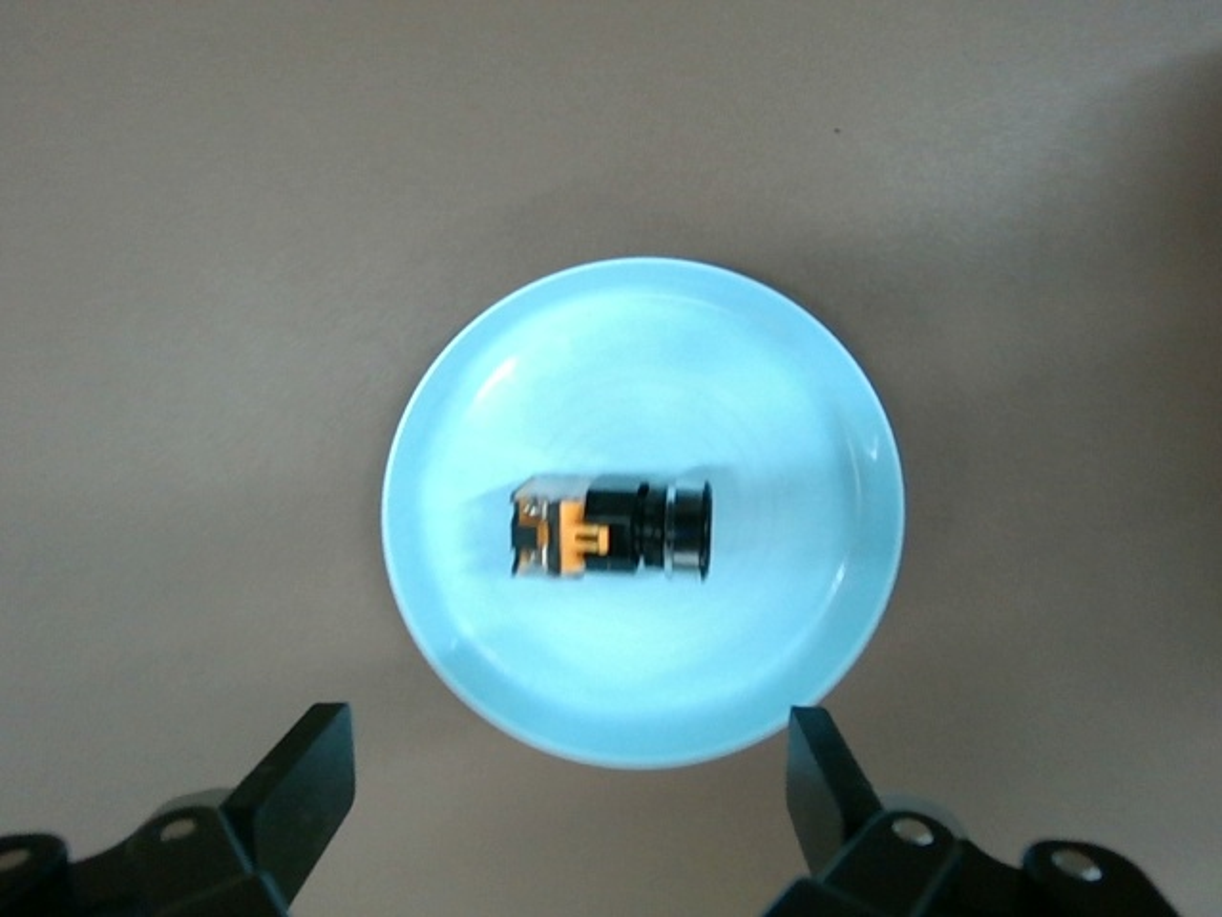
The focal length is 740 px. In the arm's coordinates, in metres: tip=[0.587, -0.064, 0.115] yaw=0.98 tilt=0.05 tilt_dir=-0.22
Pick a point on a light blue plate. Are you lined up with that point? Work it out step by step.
Light blue plate: pixel (652, 367)
Where the gripper would land: (584, 588)
Gap right in the image ≈ 0.027 m
Gap up in the image ≈ 0.082 m
Image right, in the arm's axes = (cos(yaw), sin(yaw)) = (cos(0.98), sin(0.98)) = (0.557, 0.830)
Image up, in the arm's axes = (-sin(yaw), cos(yaw)) = (-0.830, 0.557)
Move = gap right × image right + gap up × image up = 0.027 × (0.557, 0.830) + 0.082 × (-0.830, 0.557) = (-0.053, 0.068) m
New position = tip + move = (0.587, -0.064) + (-0.053, 0.068) = (0.534, 0.004) m
Length of the move = √((-0.053)² + 0.068²) = 0.086 m
Lined up (within 0.02 m)? 0.086 ≥ 0.02, so no
